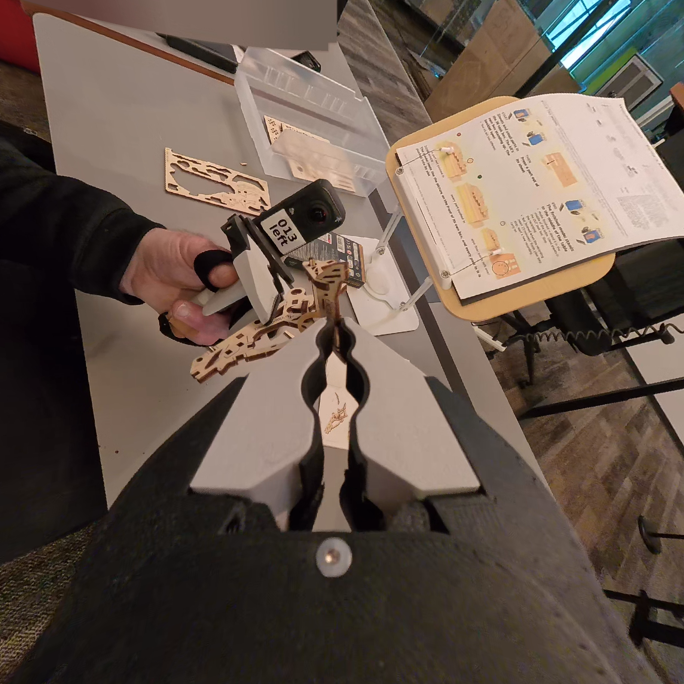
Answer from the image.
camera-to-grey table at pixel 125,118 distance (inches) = 18.2
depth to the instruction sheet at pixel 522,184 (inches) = 18.2
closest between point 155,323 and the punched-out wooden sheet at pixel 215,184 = point 155,323
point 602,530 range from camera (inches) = 77.1
